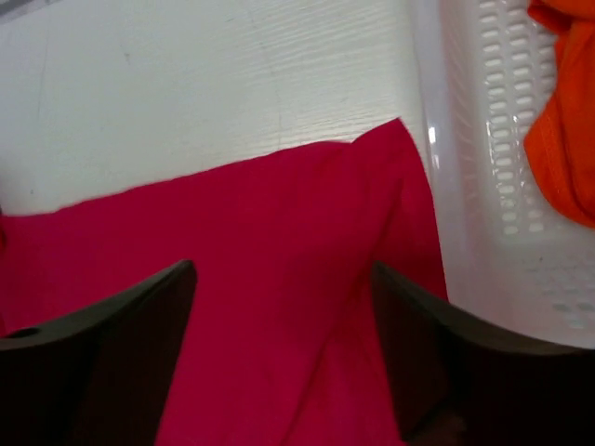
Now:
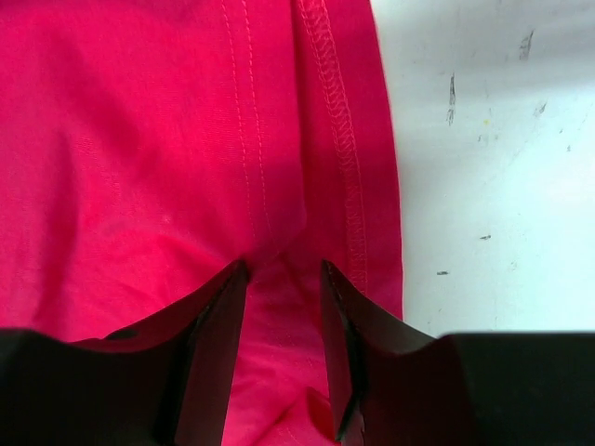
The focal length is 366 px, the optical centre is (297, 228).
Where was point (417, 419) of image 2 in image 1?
on the gripper
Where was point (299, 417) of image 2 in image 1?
out of view
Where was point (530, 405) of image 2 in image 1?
on the gripper
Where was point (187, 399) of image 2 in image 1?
on the gripper
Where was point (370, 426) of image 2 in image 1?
on the gripper
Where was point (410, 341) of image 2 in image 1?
on the gripper
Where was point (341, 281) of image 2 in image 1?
on the gripper
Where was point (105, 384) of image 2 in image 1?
on the gripper
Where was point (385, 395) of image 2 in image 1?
on the gripper
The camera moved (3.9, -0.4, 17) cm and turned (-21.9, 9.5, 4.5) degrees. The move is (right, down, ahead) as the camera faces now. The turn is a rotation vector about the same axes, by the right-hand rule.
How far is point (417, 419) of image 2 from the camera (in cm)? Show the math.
In image 1: it moves with the camera, so can't triangulate
Estimated depth ~ 4.2 cm
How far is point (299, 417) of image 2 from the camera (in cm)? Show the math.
In image 1: out of view, so can't triangulate
Estimated depth ~ 18.9 cm
